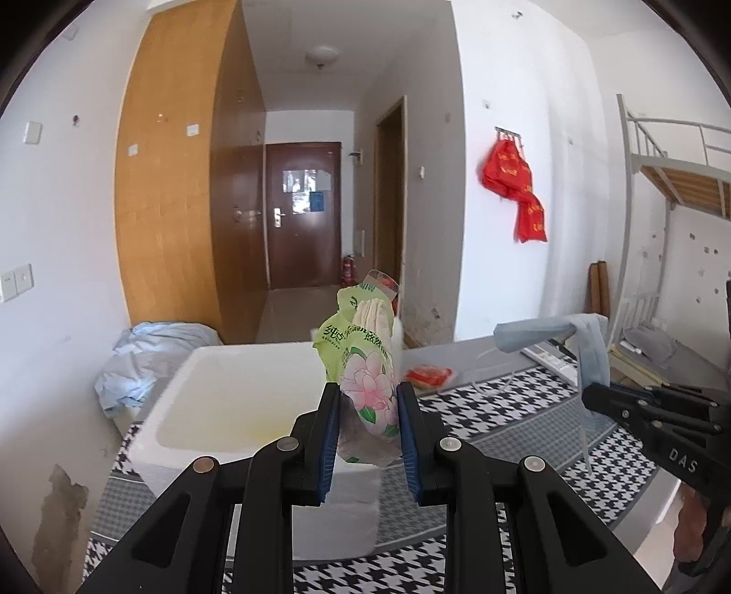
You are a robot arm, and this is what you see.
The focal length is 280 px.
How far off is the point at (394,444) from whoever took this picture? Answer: About 0.10 m.
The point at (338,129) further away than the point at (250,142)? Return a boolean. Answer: True
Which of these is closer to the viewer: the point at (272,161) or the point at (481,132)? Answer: The point at (481,132).
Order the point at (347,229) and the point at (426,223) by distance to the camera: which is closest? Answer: The point at (426,223).
